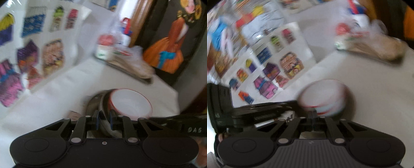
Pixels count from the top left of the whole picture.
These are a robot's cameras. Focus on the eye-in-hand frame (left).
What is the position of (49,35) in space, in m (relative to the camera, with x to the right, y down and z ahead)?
(-0.133, -0.131, 0.180)

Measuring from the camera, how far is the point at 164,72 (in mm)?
1011

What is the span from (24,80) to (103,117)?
0.20m

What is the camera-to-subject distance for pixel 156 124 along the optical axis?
0.248ft

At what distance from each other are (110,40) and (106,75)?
0.610ft

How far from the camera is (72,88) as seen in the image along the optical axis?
0.901ft

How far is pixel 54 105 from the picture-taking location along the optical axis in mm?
217

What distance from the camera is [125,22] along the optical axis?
0.42 m

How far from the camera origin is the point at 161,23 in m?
0.58

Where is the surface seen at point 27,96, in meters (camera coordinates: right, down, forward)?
(-0.207, 0.020, 0.198)

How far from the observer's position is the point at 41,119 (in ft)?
0.59

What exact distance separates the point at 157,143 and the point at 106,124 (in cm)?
11.0

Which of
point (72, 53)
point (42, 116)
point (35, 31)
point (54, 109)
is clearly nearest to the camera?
point (35, 31)

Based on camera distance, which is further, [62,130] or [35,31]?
[35,31]

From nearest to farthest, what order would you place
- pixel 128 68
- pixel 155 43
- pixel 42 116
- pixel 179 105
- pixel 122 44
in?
pixel 42 116
pixel 128 68
pixel 122 44
pixel 155 43
pixel 179 105

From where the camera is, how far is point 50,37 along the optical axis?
18.6cm

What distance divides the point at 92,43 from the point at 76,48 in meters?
0.12

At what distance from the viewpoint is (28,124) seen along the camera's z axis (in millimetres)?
156

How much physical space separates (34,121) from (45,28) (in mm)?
212

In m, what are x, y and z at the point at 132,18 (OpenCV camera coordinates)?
(0.167, -0.416, 0.441)

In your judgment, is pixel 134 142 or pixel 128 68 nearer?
pixel 134 142

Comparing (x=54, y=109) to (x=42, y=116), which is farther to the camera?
(x=54, y=109)

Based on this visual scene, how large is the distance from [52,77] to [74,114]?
0.14 metres
